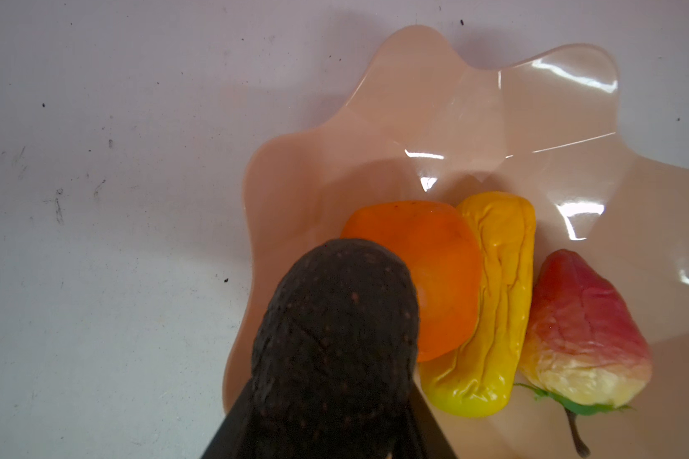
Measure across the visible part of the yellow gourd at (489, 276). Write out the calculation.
True size ≈ 11.4 cm
Opposite edges: (456, 414), (509, 194)
Size in pixels = √((509 − 456)² + (414 − 194)²) = 226 px
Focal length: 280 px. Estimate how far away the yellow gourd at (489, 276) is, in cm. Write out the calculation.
Depth = focal length × true size ÷ size in pixels = 280 × 11.4 ÷ 226 = 14.1 cm
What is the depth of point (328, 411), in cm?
6.3
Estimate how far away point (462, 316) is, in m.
0.132
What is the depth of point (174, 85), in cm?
20.0
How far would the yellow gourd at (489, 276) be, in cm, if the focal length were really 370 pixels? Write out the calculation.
Depth = focal length × true size ÷ size in pixels = 370 × 11.4 ÷ 226 = 18.7 cm
